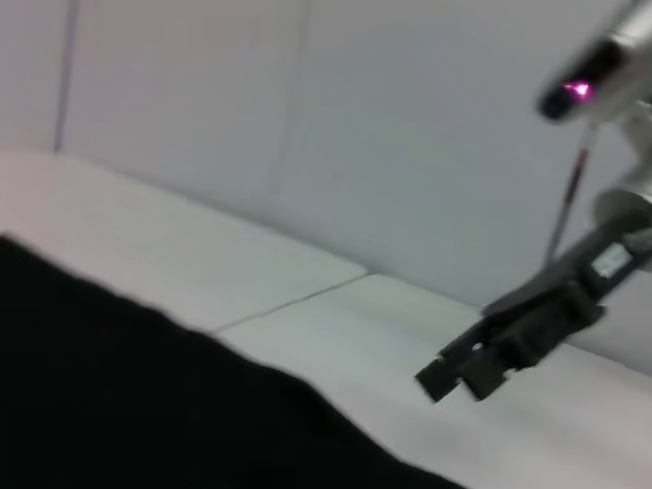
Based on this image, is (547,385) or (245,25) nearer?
(547,385)

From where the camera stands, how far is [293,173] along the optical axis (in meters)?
0.898

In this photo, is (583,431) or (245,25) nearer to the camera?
(583,431)

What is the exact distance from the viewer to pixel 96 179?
3.218 feet

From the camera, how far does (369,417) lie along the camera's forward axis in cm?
50.2

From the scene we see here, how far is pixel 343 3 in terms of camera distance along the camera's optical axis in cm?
82.9

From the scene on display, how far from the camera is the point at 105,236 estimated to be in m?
0.754

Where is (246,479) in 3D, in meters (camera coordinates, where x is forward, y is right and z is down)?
(0.385, -0.044, 0.130)

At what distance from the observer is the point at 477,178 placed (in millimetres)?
792

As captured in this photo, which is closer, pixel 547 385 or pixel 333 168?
pixel 547 385

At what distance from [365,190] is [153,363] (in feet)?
1.419

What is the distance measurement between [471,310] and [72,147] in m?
0.660

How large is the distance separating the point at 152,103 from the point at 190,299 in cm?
44.7

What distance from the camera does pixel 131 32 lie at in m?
0.984

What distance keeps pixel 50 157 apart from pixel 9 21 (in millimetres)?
197

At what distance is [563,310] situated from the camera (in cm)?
42.0

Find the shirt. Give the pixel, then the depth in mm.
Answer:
(104, 408), 423 mm

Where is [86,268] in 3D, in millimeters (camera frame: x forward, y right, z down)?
(654, -225, 23)
